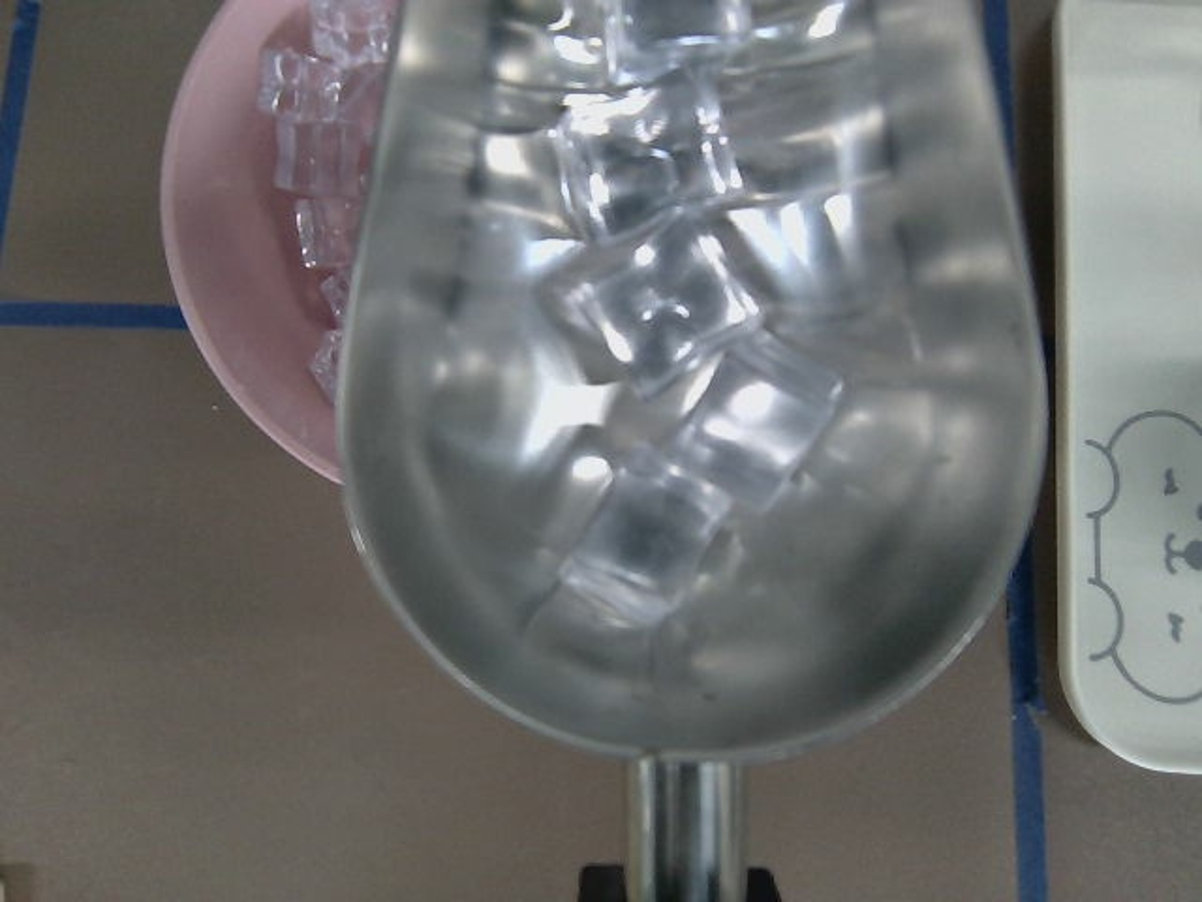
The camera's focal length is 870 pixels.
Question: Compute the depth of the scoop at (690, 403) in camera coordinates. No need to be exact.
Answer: 16 centimeters

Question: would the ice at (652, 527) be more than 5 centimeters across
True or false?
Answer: false

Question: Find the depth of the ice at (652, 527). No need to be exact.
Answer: 15 centimeters

